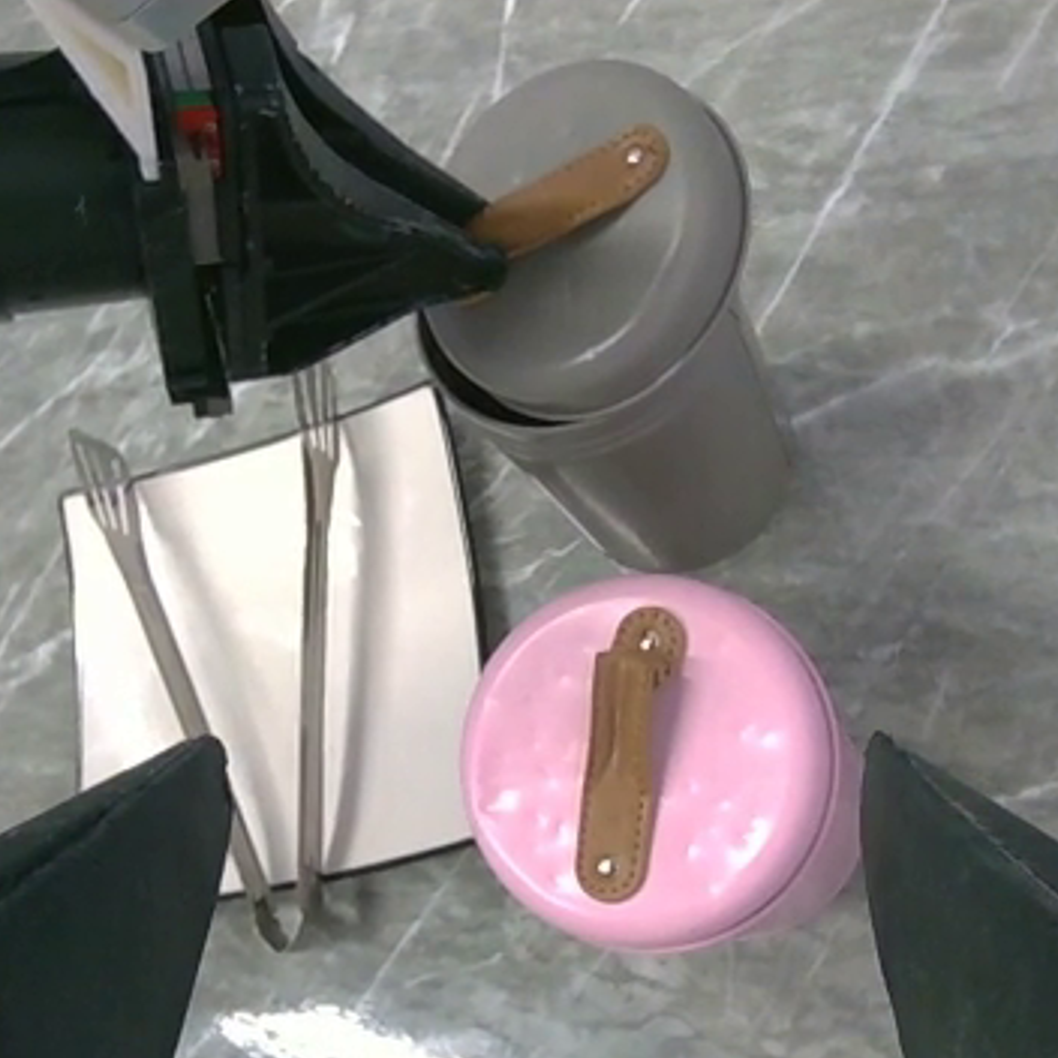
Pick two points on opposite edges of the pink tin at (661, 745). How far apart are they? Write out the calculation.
Actual size ≈ 10.4 cm
Edges: (661, 578), (661, 951)
Apparent size = 951 − 578 = 373 px
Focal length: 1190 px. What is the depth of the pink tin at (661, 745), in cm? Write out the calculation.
Distance = focal length × actual size ÷ apparent size = 1190 × 10.4 ÷ 373 = 33.2 cm
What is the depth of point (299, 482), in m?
0.571
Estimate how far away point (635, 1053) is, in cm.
47.1
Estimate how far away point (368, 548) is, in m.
0.551
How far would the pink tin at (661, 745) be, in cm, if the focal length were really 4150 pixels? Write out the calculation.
Distance = focal length × actual size ÷ apparent size = 4150 × 10.4 ÷ 373 = 115.7 cm
